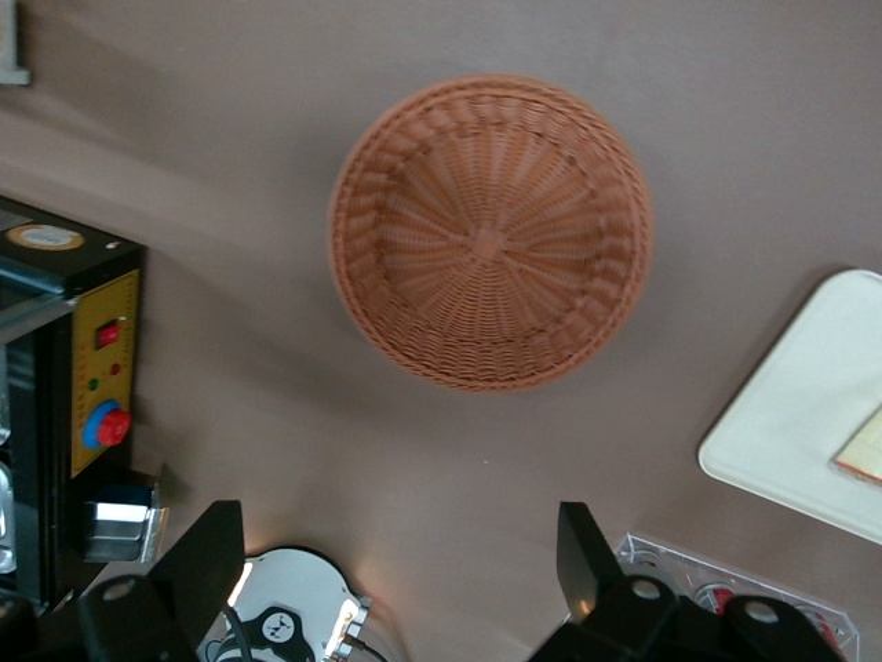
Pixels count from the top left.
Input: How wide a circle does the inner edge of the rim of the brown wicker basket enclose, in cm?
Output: 27.5
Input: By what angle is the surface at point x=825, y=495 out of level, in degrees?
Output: 1
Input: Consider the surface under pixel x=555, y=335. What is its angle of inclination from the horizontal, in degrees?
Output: 51
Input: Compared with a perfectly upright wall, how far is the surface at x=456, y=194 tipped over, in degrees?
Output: 88
